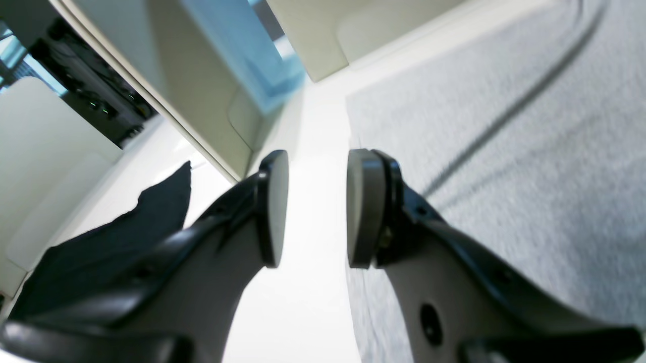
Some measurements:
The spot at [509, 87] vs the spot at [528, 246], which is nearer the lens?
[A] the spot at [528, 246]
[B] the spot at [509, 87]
A
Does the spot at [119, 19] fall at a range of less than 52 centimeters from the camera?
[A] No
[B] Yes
B
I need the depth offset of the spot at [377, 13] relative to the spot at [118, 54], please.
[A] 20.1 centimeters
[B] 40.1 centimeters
A
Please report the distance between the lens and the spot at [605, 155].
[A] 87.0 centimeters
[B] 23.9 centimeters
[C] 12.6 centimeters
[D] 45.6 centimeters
B
